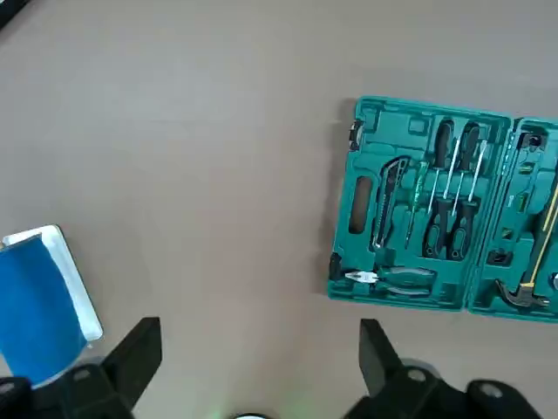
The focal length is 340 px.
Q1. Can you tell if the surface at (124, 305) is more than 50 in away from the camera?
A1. no

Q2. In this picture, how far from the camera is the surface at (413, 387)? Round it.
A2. Estimated at 0.09 m.

